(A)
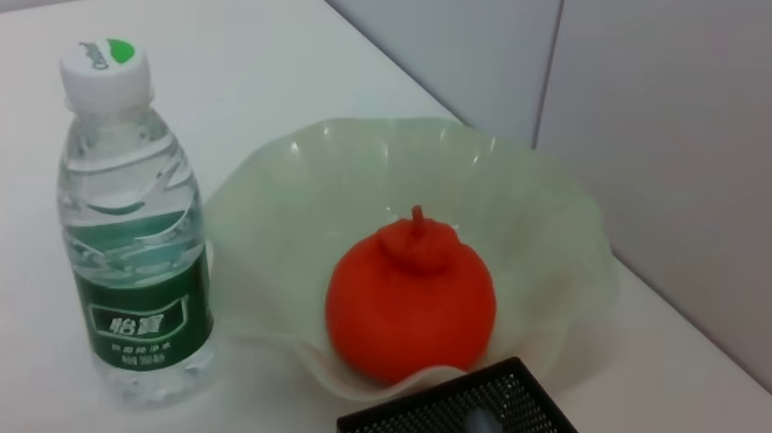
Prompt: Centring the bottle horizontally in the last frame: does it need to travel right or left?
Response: right

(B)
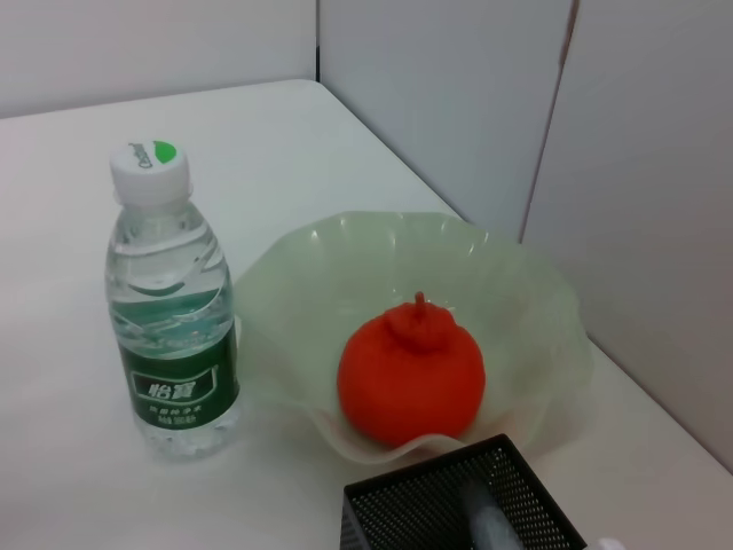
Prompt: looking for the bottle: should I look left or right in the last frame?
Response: left

